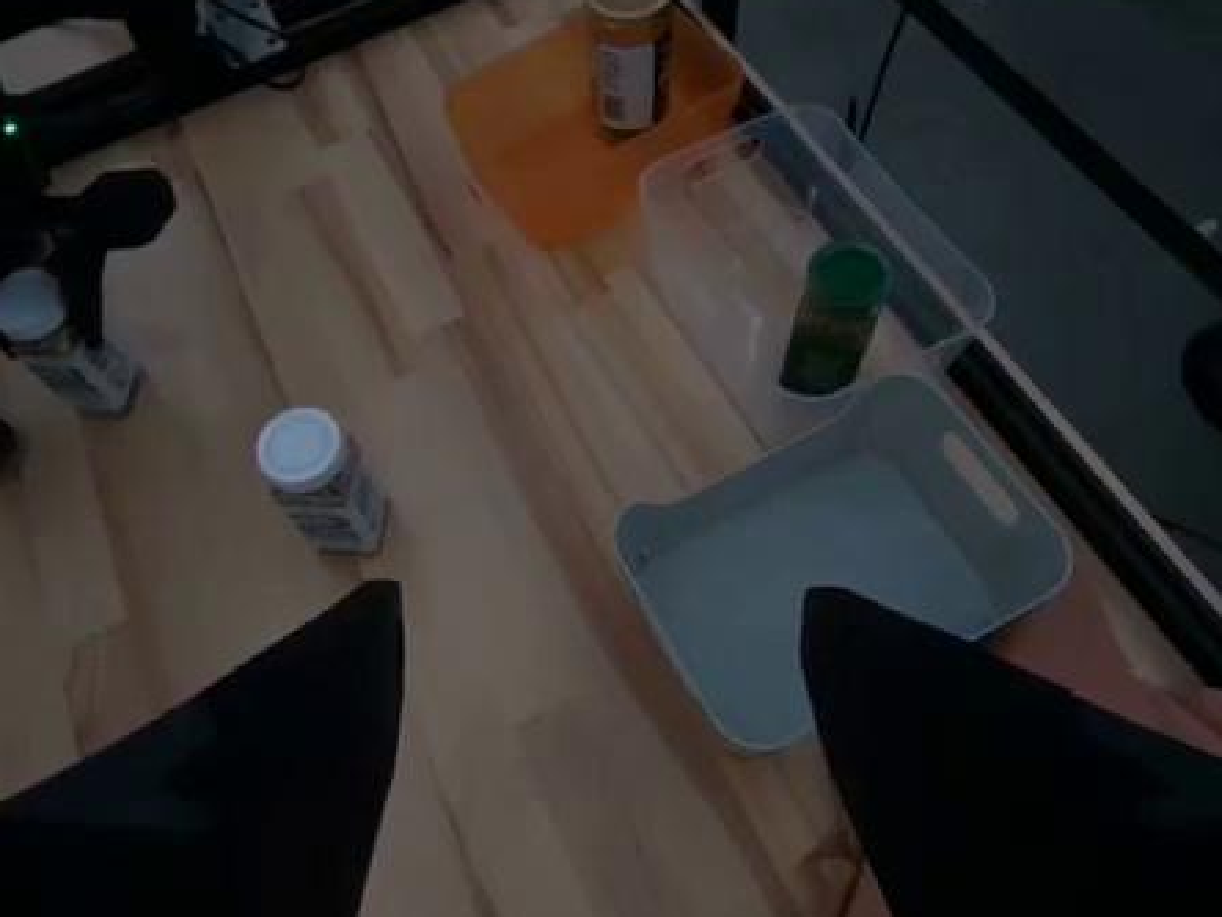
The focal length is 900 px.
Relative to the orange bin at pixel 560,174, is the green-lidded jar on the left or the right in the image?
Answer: right
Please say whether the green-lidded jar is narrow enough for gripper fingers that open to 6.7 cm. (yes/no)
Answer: yes
